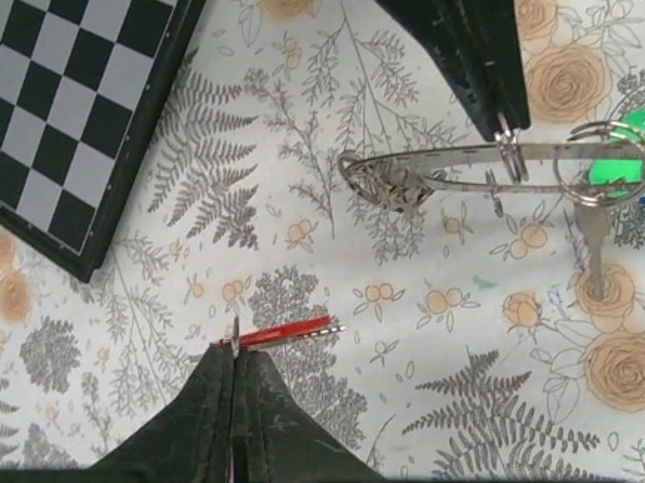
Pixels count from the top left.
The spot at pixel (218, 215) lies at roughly 41.6 cm from the camera.
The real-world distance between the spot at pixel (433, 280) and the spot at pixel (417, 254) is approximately 1.8 cm.
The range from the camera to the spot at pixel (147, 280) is 43.5 cm.
